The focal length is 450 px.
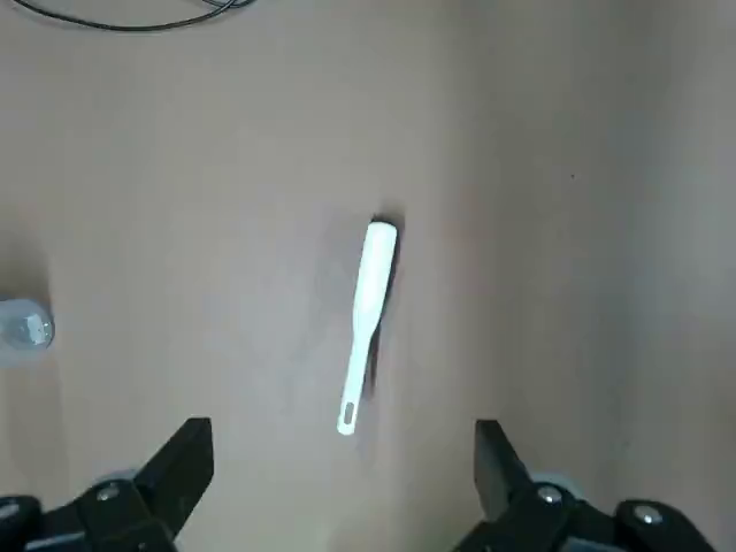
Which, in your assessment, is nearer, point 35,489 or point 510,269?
point 510,269

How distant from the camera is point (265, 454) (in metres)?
0.67

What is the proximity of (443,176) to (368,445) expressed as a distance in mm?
402

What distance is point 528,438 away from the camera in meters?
0.65

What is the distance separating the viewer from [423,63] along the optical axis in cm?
58.7

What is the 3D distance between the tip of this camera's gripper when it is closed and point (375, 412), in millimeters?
515

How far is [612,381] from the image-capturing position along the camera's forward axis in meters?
0.63

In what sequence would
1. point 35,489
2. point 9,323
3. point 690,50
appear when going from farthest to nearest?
1. point 35,489
2. point 9,323
3. point 690,50

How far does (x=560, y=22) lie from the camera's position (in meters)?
0.57

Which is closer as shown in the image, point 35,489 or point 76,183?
point 76,183

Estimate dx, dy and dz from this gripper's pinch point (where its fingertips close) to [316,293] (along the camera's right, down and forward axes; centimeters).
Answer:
(-6.7, -3.4, 47.8)

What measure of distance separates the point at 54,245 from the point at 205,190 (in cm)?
24.1

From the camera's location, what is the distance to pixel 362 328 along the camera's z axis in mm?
598

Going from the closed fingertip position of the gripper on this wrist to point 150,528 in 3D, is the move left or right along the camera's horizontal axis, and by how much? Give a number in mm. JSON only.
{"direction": "left", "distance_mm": 33}

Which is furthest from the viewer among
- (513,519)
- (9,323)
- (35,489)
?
(35,489)

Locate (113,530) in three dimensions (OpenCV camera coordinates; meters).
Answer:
(-0.048, 0.046, 0.082)

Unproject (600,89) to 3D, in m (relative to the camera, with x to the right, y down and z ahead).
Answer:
(0.303, -0.254, 0.581)

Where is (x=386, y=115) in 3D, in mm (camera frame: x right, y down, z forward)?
(23, -224, 598)

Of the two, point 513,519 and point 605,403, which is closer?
point 513,519

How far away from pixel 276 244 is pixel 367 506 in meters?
0.41

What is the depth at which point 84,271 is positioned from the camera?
0.65 meters

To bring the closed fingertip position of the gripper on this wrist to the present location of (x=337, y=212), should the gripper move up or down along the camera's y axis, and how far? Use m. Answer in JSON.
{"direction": "up", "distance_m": 0.148}

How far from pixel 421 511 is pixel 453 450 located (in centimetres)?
10.9

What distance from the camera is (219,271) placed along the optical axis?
0.64 m

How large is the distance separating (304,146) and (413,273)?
229mm

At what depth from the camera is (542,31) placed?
0.57 m

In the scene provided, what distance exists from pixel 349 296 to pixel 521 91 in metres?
0.36
